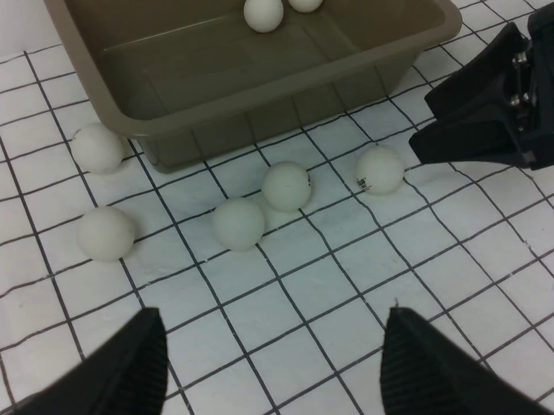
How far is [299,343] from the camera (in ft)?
1.17

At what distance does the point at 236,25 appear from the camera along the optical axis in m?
0.53

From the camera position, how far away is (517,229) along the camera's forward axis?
428 mm

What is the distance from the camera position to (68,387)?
3.17 inches

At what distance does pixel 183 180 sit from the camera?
1.395 feet

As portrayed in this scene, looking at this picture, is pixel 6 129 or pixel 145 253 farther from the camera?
pixel 6 129

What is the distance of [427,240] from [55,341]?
0.28m

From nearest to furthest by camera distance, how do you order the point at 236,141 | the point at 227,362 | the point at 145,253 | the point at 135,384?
the point at 135,384 → the point at 227,362 → the point at 145,253 → the point at 236,141

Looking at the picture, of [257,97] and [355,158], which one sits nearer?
[257,97]

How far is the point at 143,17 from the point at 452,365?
475mm

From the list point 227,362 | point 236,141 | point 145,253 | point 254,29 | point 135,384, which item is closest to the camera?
point 135,384

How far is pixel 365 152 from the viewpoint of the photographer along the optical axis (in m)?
0.43

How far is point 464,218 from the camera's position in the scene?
0.43 metres

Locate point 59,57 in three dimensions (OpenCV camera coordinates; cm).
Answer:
(-20.6, -14.1, 49.2)

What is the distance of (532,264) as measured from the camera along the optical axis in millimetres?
411

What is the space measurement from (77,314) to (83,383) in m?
0.29

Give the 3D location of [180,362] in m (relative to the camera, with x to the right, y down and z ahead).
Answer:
(-0.064, 0.102, 0.341)

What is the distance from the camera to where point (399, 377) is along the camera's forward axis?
0.348ft

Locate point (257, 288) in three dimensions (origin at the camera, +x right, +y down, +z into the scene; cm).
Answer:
(-1.4, 5.9, 37.5)

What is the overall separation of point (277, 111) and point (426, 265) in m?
0.17

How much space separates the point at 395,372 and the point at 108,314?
0.29 metres

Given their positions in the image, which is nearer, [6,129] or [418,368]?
[418,368]

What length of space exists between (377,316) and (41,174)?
0.28m
